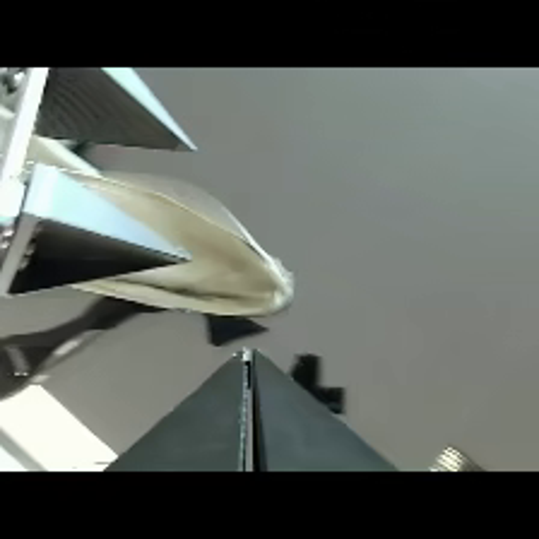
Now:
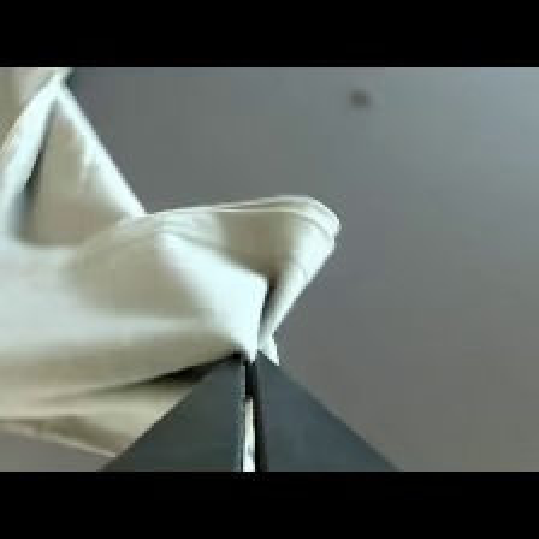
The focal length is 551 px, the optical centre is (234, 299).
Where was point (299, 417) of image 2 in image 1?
on the gripper
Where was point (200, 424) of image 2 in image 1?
on the gripper
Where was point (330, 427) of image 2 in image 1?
on the gripper
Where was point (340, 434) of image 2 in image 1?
on the gripper
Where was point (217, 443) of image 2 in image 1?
on the gripper
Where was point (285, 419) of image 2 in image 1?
on the gripper
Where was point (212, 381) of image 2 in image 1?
on the gripper
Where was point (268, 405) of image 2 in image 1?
on the gripper
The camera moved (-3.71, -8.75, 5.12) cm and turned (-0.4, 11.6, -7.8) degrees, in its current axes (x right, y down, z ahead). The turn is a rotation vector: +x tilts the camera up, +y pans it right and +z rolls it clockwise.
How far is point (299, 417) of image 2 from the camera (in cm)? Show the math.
Match in image 1: it moves with the camera, so can't triangulate
Estimated depth ≈ 11.9 cm
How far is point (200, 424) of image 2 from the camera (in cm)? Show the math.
Match in image 1: it moves with the camera, so can't triangulate
Estimated depth ≈ 11.5 cm
